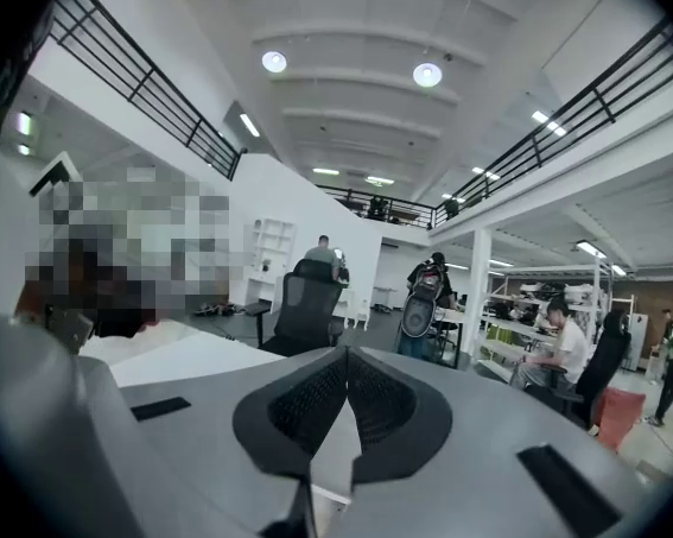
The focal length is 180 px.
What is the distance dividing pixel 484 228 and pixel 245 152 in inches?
234.16

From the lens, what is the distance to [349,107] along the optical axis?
167.40 inches

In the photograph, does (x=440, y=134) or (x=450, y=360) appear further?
(x=440, y=134)

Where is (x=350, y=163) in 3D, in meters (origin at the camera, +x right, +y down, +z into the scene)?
(0.549, -4.447, 6.847)

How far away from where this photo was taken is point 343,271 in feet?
11.900

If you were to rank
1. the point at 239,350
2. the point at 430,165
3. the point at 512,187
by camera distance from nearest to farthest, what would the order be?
the point at 239,350 → the point at 512,187 → the point at 430,165

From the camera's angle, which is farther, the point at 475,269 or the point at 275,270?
the point at 275,270

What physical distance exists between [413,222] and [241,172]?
5227 mm

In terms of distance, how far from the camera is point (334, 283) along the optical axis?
1.490 metres

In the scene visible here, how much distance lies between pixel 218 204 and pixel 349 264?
11.488 ft

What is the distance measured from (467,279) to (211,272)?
24.444 ft

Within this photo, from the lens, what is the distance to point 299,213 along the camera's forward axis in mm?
3758

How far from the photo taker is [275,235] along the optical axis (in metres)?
3.807

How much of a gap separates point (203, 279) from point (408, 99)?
259.88 inches

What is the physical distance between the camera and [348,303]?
3.528 m

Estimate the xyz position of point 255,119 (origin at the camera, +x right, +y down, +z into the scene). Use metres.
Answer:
(-2.469, -4.361, 4.136)

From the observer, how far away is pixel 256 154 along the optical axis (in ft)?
12.800

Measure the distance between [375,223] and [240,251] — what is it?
12.110 ft

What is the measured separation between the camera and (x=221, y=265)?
3524 mm

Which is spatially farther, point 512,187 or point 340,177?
point 340,177

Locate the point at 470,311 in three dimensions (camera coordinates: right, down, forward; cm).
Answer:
(233.4, 77.7, 263.3)

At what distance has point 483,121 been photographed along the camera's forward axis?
2574mm

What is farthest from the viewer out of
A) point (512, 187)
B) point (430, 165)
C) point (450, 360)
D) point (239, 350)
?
point (430, 165)
